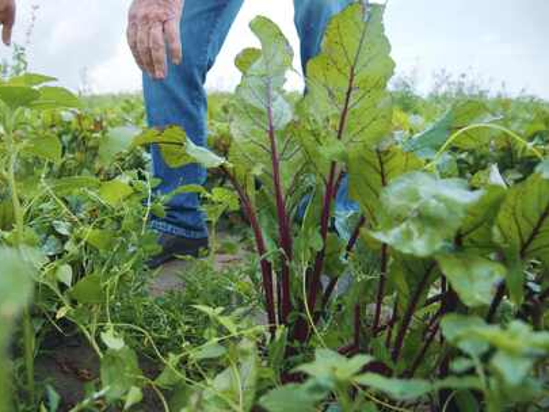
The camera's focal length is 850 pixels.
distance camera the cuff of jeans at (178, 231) 7.6 feet
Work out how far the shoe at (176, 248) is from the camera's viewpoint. 7.6 feet
